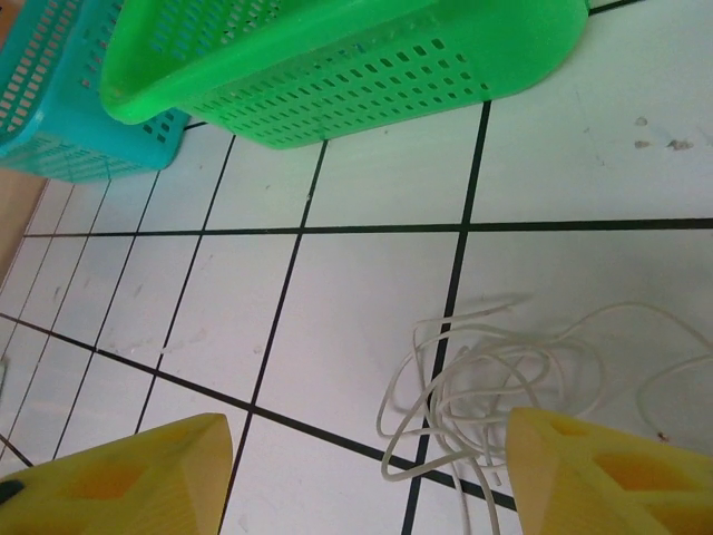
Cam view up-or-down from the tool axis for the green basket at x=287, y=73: up
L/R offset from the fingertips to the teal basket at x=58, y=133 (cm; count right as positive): -20.2
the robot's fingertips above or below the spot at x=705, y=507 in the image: above
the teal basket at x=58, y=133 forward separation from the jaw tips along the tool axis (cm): 23.4
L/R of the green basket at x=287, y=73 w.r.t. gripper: left
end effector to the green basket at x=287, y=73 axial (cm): 13.2
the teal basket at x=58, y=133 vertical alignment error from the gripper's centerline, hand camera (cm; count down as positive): -2.6
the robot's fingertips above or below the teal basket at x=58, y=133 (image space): below
